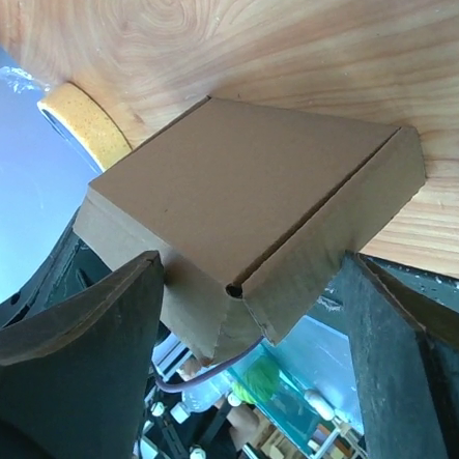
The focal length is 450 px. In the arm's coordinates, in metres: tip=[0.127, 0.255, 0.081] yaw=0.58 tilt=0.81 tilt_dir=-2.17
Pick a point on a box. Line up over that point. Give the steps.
Box: at (261, 189)
Going straight down, the gripper lands at: (365, 132)
Offset right in the image ≈ -0.010 m
Offset up in the image ≈ 0.004 m
Image right, in the arm's axes = (cos(yaw), sin(yaw)) = (cos(0.58), sin(0.58)) = (0.836, 0.548)
Image up, in the arm's axes = (-sin(yaw), cos(yaw)) = (-0.548, 0.836)
Move = offset right · image right + offset up · image up = -0.010 · (0.836, 0.548) + 0.004 · (-0.548, 0.836) = (-0.011, -0.002) m
New position = tip + move = (0.127, 0.255) + (-0.011, -0.002) = (0.116, 0.253) m
Length of the move = √((-0.011)² + (-0.002)²) = 0.011 m
Already lined up (within 0.02 m)? 0.011 < 0.02, so yes
